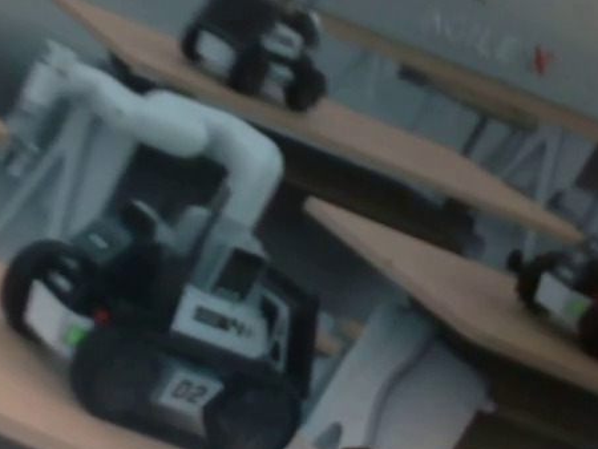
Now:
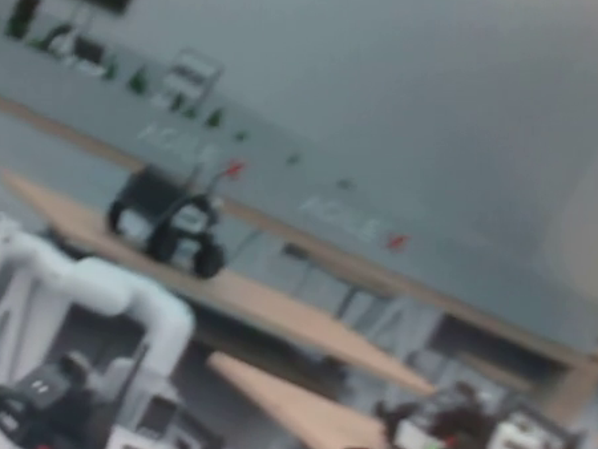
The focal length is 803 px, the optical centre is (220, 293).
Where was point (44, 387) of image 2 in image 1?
[104, 241]
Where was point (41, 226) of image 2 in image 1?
[103, 55]
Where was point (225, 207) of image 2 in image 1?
[325, 26]
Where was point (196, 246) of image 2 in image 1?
[289, 73]
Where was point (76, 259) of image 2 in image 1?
[144, 93]
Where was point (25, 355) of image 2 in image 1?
[82, 205]
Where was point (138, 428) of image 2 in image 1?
[215, 288]
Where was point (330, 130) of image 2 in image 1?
out of view
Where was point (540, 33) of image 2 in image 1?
out of view
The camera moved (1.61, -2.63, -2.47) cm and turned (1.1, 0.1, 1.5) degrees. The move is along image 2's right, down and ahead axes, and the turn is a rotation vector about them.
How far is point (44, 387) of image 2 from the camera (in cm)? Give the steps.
Same point in image 1: (104, 241)
Lens distortion: small
With the camera's turn undone = (104, 241) rotated by (-1.1, -0.1, -1.5) degrees = (102, 260)
Shift in y = 260 - 387 = -127 px
Pixels from centre = 260 - 293 = -33 px
Depth = (focal length * move down - pixels from centre * move ahead) / shift = (803 * (-2.63) - (-33) * (-2.47)) / (-127) = (-2111.89 - 81.51) / (-127) = -2193.4 / (-127) = 17.3 cm
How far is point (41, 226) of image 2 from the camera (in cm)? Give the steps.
Same point in image 1: (103, 55)
Lens distortion: small
With the camera's turn undone = (103, 55) rotated by (-1.1, -0.1, -1.5) degrees = (96, 75)
Shift in y = 75 - 226 = -151 px
Pixels from centre = 75 - 293 = -218 px
Depth = (focal length * move down - pixels from centre * move ahead) / shift = (803 * (-2.63) - (-218) * (-2.47)) / (-151) = (-2111.89 - 538.46) / (-151) = -2650.35 / (-151) = 17.6 cm
